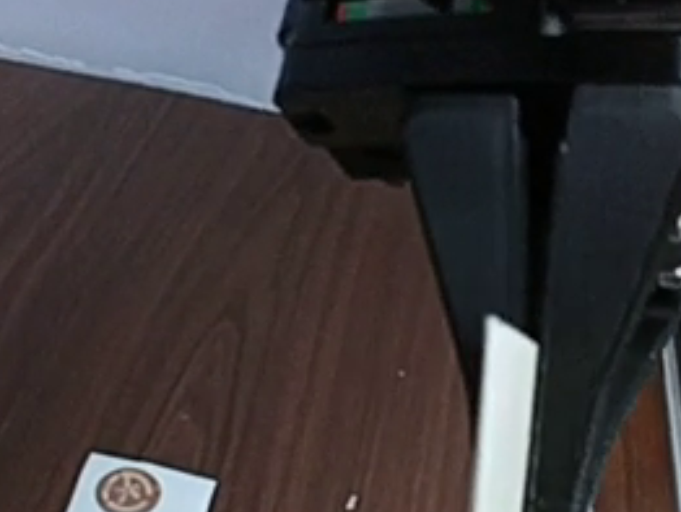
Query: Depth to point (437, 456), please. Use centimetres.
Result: 46.2 centimetres
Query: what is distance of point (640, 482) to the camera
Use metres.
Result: 0.467 metres
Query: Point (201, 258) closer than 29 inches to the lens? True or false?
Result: True
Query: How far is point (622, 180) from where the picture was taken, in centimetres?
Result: 12.2 centimetres
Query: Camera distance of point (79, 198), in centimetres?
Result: 59.6 centimetres
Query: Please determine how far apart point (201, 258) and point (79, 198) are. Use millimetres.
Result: 107 millimetres
